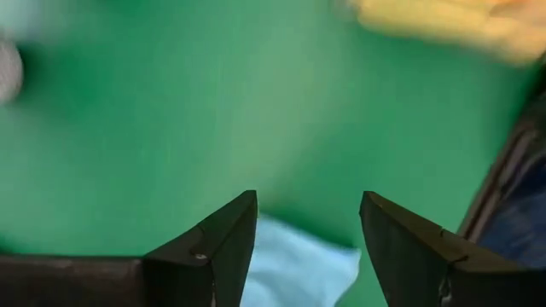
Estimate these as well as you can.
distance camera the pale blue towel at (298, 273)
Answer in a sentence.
The scene depth at the pale blue towel at (298, 273) is 11.5 inches.
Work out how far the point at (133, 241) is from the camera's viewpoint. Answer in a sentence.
The distance from the camera to the point at (133, 241) is 13.4 inches.
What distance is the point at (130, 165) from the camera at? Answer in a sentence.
From the lens, the point at (130, 165) is about 13.3 inches away.
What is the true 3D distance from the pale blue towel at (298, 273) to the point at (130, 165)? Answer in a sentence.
Going straight from the pale blue towel at (298, 273) to the point at (130, 165) covers 9.3 inches.
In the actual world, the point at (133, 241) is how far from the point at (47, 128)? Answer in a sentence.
The distance from the point at (133, 241) to the point at (47, 128) is 7.2 inches.
